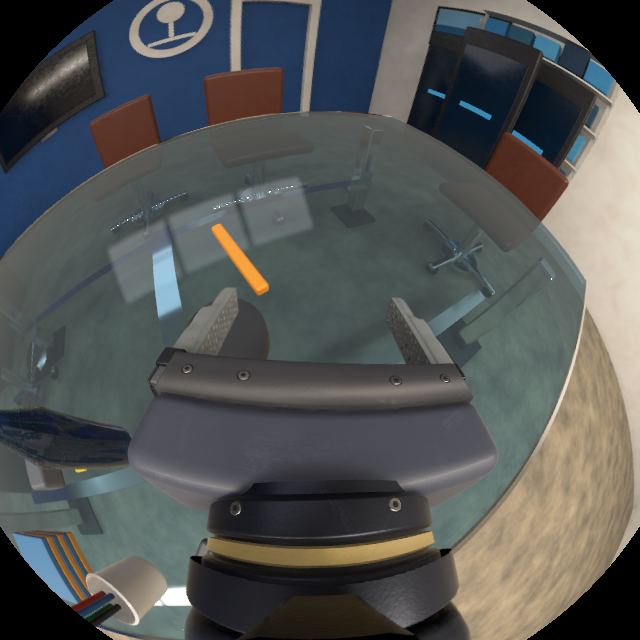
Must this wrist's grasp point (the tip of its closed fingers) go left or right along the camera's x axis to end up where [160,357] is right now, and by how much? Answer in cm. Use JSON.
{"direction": "left", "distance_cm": 6.5}

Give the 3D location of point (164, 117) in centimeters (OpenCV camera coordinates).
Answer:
(-248.5, -323.6, 201.2)

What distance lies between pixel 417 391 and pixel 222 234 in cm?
33.8

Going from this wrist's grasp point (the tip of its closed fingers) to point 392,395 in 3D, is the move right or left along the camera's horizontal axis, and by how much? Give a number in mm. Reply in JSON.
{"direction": "right", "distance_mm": 27}

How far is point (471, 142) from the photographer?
167.6 cm

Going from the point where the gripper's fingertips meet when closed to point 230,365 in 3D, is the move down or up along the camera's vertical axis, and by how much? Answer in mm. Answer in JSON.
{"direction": "down", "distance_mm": 27}

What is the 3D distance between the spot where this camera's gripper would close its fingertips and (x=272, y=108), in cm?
183.2

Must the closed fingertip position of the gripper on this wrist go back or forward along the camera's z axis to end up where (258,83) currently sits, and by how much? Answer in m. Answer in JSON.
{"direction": "forward", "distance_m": 0.746}

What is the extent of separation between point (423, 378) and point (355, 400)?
0.028 meters

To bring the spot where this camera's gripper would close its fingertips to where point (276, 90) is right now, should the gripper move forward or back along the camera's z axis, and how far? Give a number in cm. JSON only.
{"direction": "forward", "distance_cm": 84.7}

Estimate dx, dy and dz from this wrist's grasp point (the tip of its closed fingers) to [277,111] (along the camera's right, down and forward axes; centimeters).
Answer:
(-30.7, -151.9, 100.8)

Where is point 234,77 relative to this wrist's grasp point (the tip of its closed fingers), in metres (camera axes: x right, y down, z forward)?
(-0.544, -1.545, 0.634)

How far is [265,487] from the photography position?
1.53 inches

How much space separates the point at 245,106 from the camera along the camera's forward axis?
1.032 metres

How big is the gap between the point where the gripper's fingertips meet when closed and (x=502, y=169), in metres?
1.812

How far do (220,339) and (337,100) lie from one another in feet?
17.765

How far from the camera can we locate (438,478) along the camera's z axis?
0.142ft

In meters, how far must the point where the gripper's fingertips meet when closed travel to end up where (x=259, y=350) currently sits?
0.119

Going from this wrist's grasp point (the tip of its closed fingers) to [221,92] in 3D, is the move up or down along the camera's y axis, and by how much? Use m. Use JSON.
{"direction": "up", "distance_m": 1.462}

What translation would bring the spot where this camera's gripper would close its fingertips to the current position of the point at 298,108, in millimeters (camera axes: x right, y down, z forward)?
(-406, -4026, 2885)
